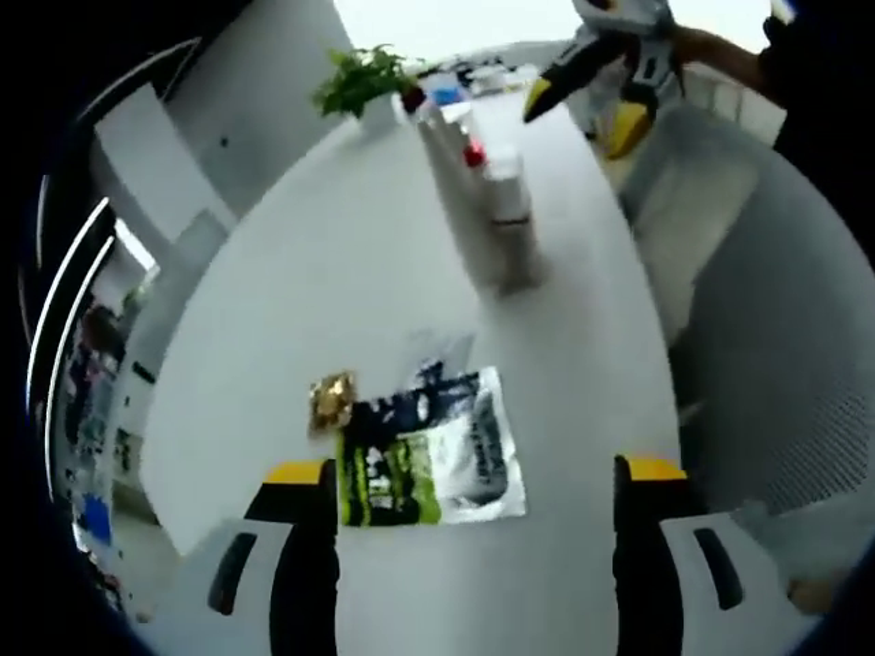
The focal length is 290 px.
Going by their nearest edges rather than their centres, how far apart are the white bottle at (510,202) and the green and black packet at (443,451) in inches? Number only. 3
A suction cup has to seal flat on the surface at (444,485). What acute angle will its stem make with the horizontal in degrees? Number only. 87
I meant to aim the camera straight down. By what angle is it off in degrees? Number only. 39
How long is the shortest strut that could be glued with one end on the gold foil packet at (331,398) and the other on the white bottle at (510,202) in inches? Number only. 6
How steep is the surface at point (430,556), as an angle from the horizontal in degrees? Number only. 0
